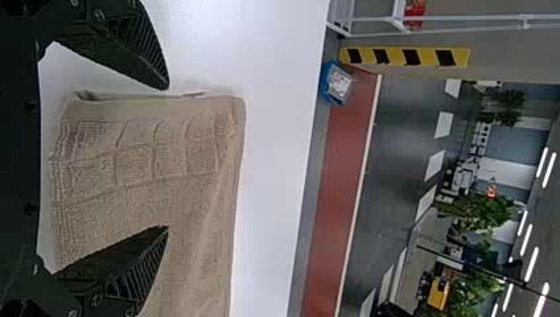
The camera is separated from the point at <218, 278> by 1 foot.
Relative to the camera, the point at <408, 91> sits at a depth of 12 feet.
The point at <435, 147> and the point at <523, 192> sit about 29 feet from each other.
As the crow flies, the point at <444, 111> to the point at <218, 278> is 23 feet.
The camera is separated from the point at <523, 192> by 38 feet.
